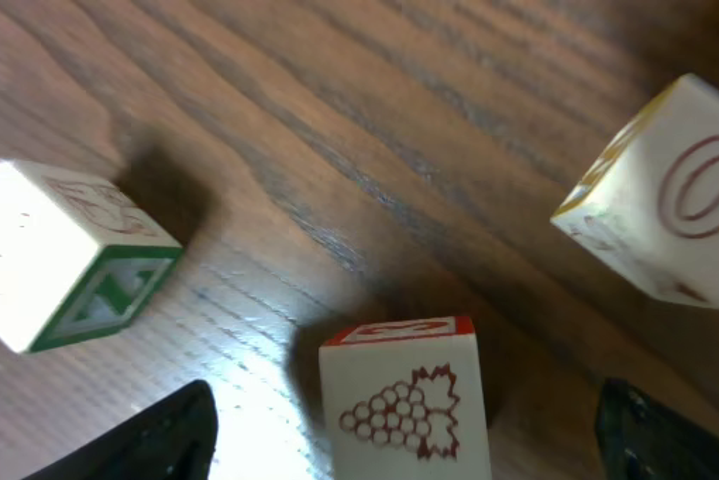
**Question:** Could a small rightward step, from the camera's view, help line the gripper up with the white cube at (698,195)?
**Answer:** Yes

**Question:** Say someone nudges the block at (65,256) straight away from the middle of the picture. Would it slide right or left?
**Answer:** Left

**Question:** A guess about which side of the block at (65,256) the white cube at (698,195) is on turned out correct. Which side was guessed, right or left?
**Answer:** Right

